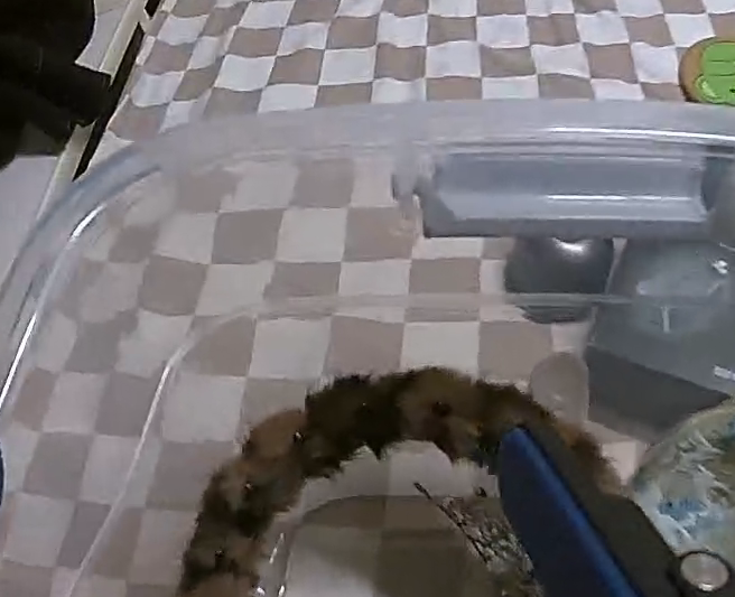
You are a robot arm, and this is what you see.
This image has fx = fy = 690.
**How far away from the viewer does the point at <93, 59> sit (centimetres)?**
49.9 centimetres

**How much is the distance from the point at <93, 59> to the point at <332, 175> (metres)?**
0.423 metres

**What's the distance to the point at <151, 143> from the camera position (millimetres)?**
164 millimetres

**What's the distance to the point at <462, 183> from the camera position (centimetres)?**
16.9 centimetres

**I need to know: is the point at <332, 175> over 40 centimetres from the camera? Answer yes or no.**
no

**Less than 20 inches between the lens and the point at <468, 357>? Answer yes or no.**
yes

